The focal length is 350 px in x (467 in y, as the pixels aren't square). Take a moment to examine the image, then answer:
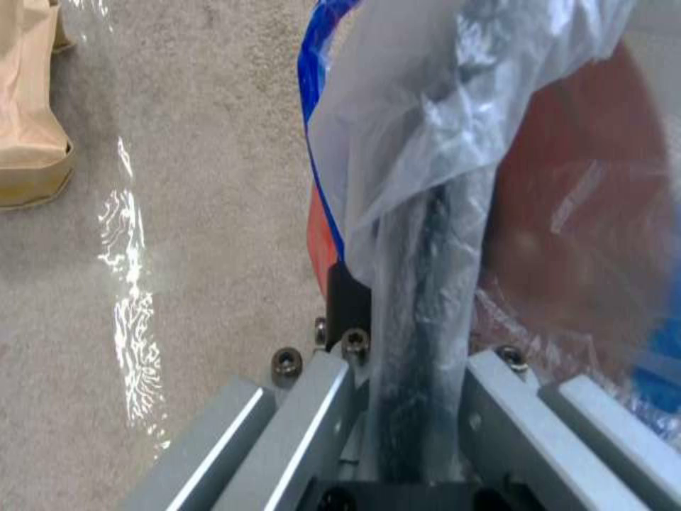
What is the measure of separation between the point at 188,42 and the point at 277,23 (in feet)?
0.350

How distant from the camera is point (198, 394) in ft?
1.273

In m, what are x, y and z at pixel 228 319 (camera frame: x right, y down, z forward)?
(-0.130, 0.057, 0.400)

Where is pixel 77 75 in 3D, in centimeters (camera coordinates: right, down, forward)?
(-28.2, -14.3, 36.9)

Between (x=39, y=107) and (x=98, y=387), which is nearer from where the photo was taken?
(x=39, y=107)

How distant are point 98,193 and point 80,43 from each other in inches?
4.85

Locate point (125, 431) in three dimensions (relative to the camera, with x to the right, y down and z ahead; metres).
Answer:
(-0.230, 0.142, 0.367)

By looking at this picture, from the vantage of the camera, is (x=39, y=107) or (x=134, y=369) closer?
(x=39, y=107)

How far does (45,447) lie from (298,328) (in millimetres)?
271

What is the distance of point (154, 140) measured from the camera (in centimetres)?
38.6

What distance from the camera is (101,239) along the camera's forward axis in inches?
14.50

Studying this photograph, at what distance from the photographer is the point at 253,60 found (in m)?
0.419

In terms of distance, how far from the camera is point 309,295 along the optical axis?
0.428 m

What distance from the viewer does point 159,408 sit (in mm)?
377

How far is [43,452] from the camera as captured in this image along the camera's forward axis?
0.346 meters

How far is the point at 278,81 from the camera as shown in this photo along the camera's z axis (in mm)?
427

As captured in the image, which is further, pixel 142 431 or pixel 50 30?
pixel 142 431

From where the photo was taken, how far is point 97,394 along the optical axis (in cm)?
36.2

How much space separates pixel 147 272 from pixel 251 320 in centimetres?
12.0

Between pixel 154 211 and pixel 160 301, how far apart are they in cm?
7.5

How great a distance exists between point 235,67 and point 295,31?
0.085 metres
